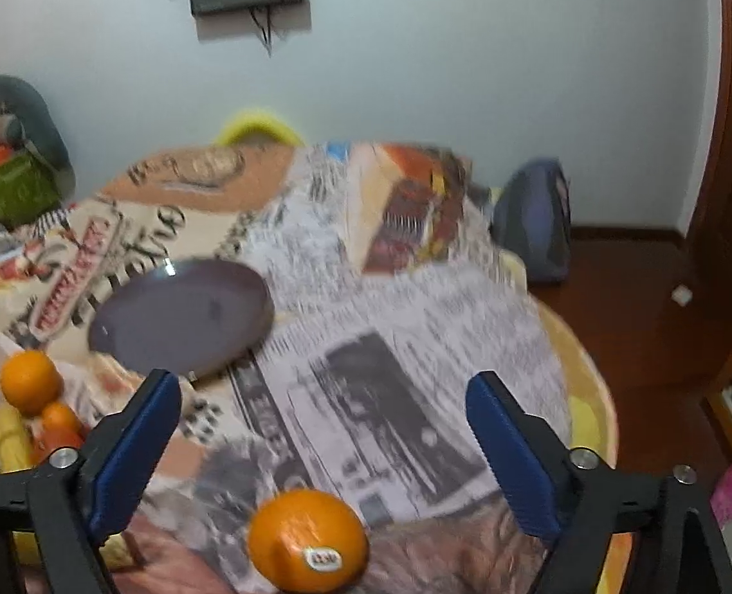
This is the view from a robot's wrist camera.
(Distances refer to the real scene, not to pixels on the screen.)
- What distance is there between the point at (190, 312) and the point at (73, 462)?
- 346 mm
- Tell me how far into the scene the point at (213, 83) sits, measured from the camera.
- 1216 mm
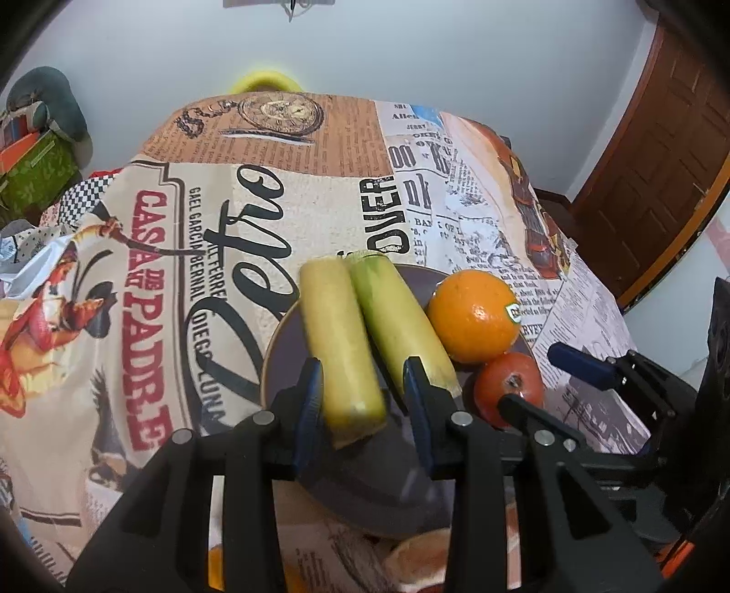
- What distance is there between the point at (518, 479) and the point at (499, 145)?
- 528 mm
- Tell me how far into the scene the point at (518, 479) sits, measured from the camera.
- 61 mm
